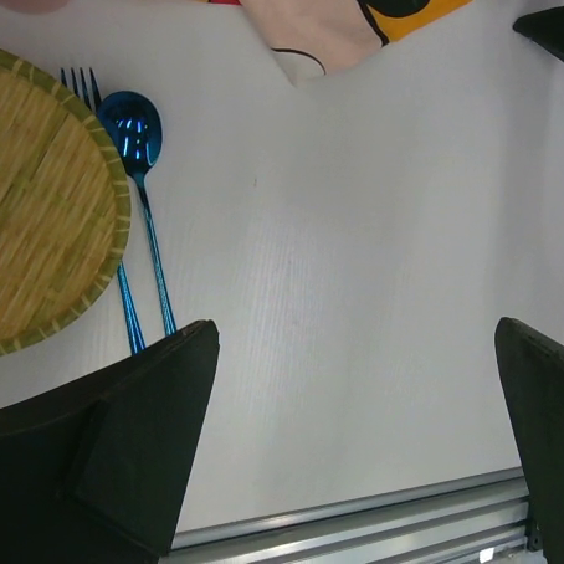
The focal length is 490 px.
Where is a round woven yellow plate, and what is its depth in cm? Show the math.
Position in the image: (37, 181)
Opposite edges: (39, 70), (39, 341)
Apparent size = 341 - 70 = 271 px
True size ≈ 15.9 cm
Distance = focal length · true size / apparent size = 490 · 15.9 / 271 = 28.7 cm
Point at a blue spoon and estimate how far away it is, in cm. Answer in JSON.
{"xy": [128, 116], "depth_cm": 29.9}
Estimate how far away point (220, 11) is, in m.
0.341
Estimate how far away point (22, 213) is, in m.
0.289
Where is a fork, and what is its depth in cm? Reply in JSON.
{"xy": [131, 318], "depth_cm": 33.5}
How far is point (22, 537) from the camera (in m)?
0.067
